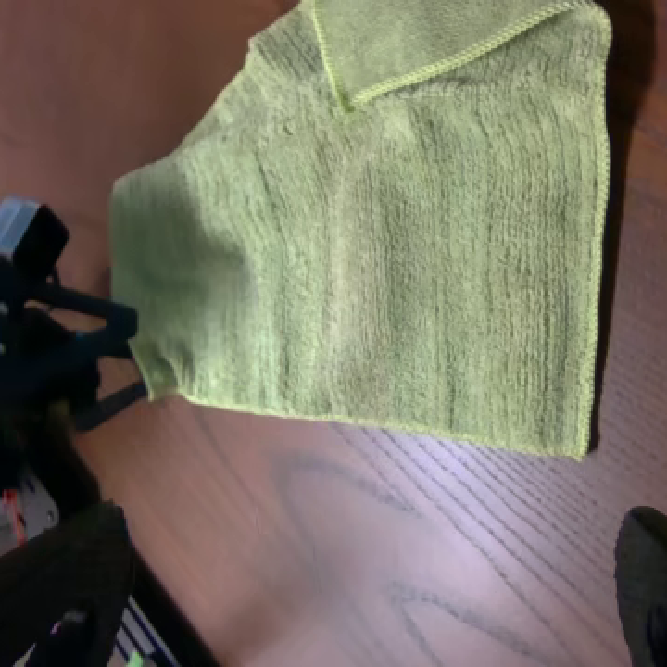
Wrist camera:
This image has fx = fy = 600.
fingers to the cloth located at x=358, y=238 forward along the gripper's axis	214 millimeters.
